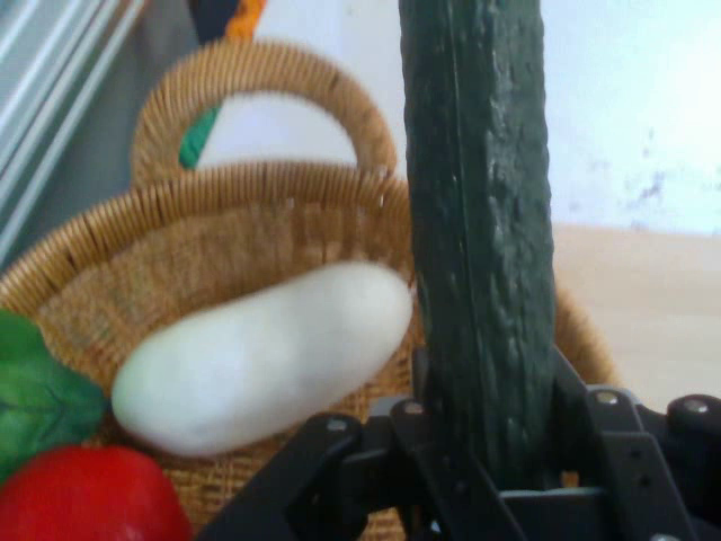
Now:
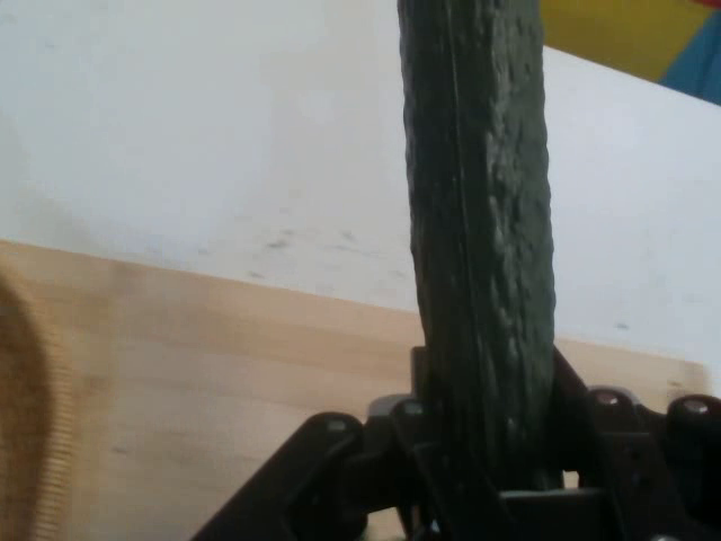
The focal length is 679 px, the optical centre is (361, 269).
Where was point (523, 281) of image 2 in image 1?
moved
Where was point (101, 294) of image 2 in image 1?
hidden
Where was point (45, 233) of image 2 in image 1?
hidden
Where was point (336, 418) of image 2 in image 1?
on the gripper
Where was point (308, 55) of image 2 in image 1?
out of view
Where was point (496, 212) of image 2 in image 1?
moved
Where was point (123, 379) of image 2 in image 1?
hidden
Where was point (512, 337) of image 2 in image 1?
moved
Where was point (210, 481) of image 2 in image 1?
hidden
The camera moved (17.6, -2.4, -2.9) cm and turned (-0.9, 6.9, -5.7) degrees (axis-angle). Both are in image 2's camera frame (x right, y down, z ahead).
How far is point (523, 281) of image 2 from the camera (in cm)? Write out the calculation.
In image 1: it moved, so can't triangulate
Depth by eye ≈ 14.1 cm
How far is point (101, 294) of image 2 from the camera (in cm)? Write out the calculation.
In image 1: hidden, so can't triangulate
Depth by eye ≈ 38.8 cm
